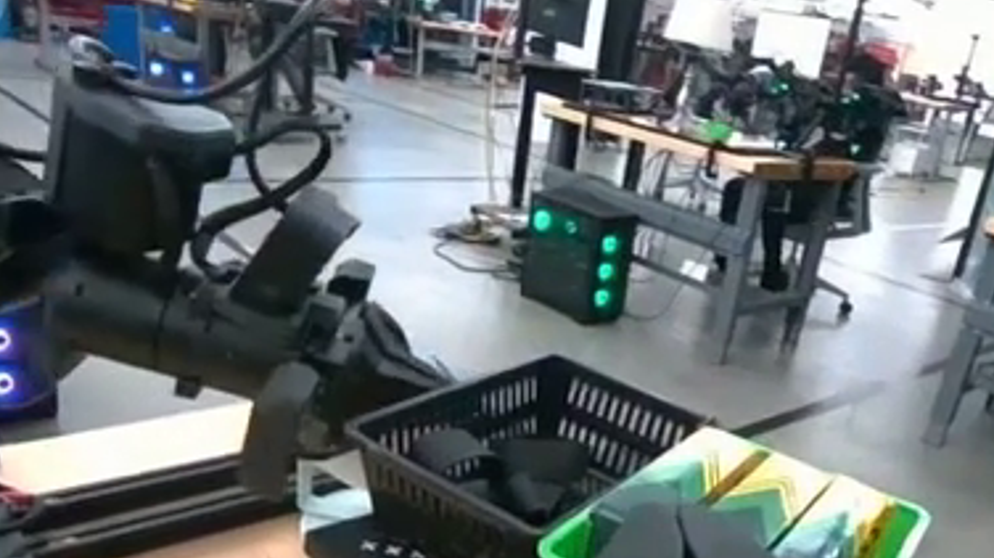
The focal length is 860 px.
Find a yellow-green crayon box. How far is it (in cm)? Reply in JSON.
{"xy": [773, 495], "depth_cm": 35.2}
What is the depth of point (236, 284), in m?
0.43
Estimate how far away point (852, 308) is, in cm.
449.5
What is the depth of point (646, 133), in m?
3.41
